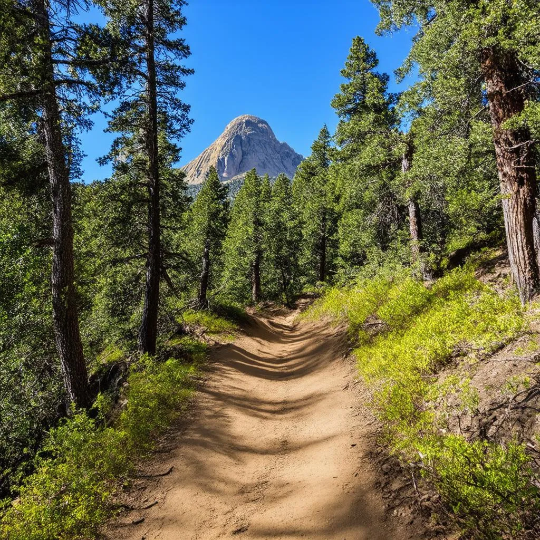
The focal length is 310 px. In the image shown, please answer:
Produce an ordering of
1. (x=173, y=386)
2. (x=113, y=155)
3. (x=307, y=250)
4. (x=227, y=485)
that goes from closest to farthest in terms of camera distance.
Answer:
1. (x=227, y=485)
2. (x=173, y=386)
3. (x=113, y=155)
4. (x=307, y=250)

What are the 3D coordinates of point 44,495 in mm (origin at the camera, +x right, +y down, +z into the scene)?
(-3271, 3278, 4457)

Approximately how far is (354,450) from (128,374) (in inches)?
294

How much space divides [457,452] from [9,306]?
964 centimetres

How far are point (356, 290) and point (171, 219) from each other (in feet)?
30.9

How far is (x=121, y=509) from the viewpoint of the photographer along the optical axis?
458 cm

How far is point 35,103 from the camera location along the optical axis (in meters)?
6.98

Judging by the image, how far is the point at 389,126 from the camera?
14625 millimetres

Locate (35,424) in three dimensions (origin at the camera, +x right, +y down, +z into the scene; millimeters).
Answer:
(-6706, 4413, 8789)

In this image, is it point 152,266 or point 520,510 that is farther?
point 152,266

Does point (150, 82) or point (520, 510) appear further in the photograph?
point (150, 82)

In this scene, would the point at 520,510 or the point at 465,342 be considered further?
the point at 465,342

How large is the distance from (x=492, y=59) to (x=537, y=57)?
155cm

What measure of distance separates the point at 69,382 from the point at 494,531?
830 centimetres

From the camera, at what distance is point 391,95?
15.6 meters

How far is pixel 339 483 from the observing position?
4340 millimetres

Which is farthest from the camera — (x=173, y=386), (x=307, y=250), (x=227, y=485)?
(x=307, y=250)

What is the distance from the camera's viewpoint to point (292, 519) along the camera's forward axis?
3.91m

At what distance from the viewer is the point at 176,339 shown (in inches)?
550

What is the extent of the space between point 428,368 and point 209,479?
4.43 m

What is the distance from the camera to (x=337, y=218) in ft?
96.3

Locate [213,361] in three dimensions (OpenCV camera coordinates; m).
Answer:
(-2.23, 3.63, 12.18)

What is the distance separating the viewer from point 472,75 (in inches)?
301
